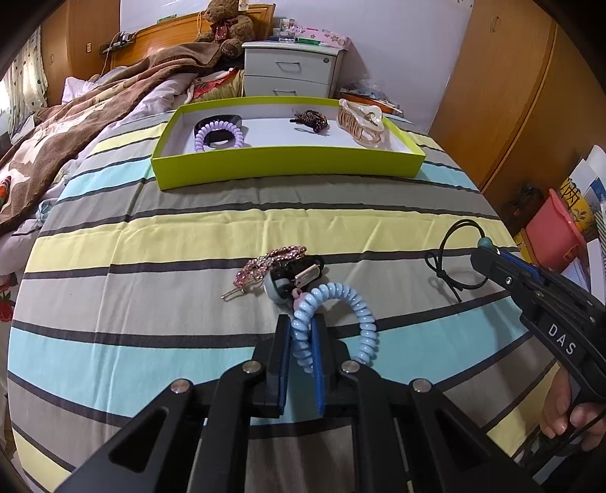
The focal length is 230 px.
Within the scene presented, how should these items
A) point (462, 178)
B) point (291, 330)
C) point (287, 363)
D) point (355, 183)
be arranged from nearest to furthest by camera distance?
point (287, 363)
point (291, 330)
point (355, 183)
point (462, 178)

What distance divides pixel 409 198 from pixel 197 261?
0.20 m

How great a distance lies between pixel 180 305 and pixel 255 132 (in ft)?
0.71

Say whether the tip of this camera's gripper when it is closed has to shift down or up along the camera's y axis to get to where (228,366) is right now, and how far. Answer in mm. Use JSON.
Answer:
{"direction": "down", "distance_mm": 22}

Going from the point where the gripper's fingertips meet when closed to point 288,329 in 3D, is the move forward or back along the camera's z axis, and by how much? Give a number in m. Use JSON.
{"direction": "back", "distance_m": 0.024}

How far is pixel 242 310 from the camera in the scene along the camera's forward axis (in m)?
0.13

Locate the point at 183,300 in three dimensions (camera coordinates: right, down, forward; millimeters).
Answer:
(-71, 24, 129)

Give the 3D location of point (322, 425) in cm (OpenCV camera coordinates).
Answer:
(1.2, 8.6, 10.0)

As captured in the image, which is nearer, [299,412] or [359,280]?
[299,412]

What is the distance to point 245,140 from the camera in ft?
0.76

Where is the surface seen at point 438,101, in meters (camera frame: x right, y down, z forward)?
(0.829, -0.958, 0.964)

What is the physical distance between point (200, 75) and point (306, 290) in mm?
1062

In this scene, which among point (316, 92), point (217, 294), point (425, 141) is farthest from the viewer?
point (316, 92)

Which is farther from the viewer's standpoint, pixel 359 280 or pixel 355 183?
pixel 355 183

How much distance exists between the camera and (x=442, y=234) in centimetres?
19.2

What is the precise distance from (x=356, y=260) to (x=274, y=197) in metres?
0.09

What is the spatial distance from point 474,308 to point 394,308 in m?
0.08

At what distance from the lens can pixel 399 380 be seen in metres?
0.12

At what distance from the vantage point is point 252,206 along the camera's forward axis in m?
0.18

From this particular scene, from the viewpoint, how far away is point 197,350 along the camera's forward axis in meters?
0.12

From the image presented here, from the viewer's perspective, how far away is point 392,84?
98.5 centimetres

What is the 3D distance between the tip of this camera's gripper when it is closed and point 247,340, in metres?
0.03

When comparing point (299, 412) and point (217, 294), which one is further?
point (217, 294)

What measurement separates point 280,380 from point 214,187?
0.17m

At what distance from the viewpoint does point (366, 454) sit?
0.04 metres

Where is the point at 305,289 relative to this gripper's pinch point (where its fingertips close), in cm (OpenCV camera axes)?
(0.4, -1.7, 1.1)

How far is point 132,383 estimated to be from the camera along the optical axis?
0.10m
